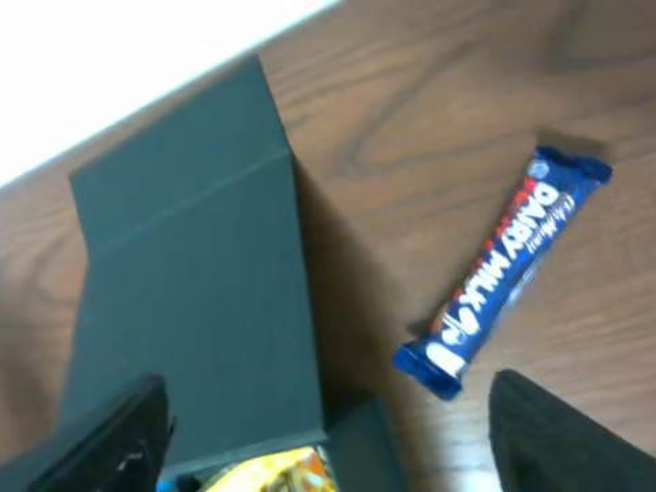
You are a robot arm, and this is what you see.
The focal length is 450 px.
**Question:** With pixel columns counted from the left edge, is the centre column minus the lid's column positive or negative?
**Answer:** positive

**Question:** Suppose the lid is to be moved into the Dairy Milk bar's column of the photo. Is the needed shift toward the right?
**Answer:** yes

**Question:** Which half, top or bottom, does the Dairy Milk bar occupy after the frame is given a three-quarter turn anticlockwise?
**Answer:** bottom

